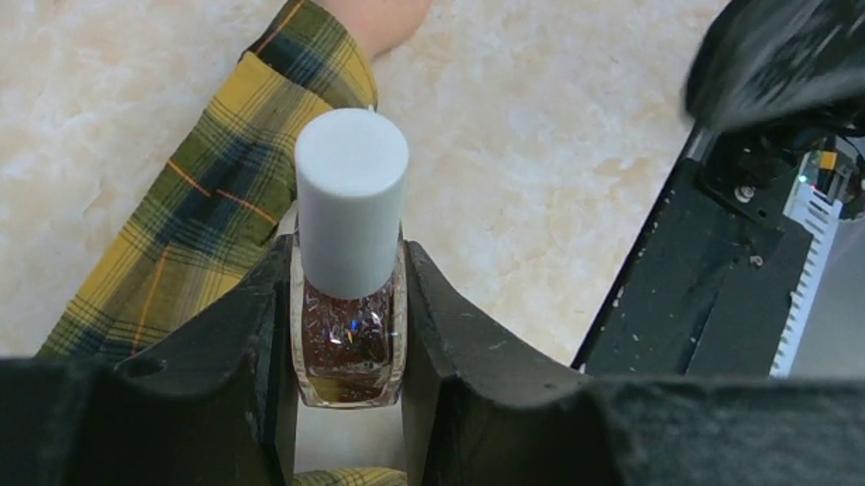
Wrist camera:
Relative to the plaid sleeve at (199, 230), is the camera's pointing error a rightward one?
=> Yes.
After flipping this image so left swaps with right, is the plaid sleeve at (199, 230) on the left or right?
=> Right.
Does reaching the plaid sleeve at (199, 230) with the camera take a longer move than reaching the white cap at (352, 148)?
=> Yes.
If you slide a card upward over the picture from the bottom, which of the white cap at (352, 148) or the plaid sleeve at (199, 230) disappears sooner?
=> The plaid sleeve.
